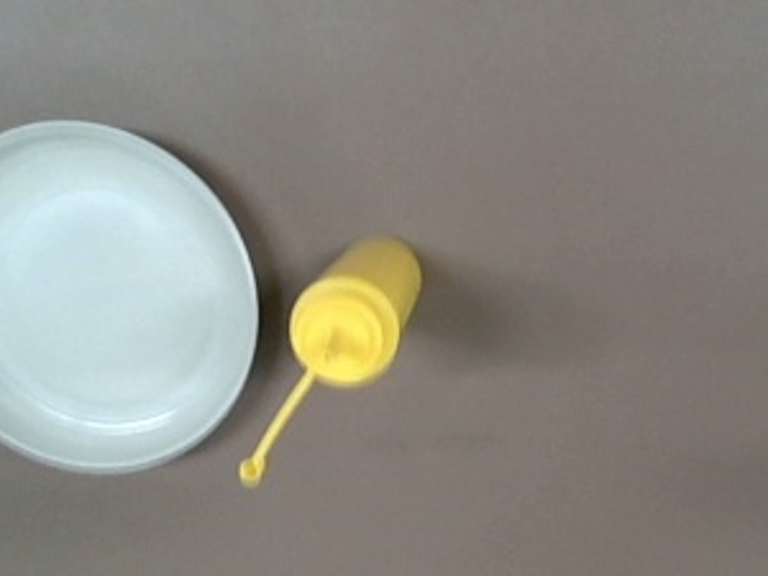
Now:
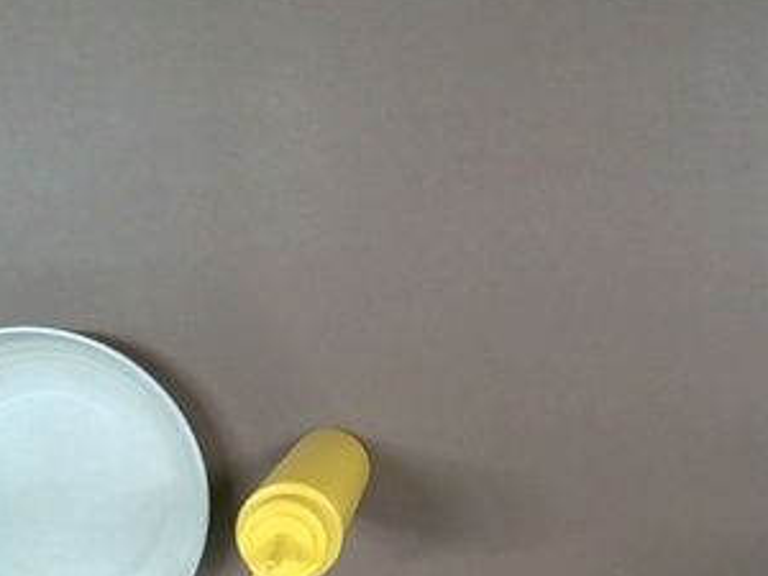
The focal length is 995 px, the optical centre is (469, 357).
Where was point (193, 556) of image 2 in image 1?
[242, 364]
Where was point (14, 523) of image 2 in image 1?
[62, 327]
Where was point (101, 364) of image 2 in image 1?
[146, 164]
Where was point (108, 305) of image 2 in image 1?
[152, 102]
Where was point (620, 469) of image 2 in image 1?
[680, 285]
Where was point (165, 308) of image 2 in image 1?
[211, 106]
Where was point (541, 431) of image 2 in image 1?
[600, 243]
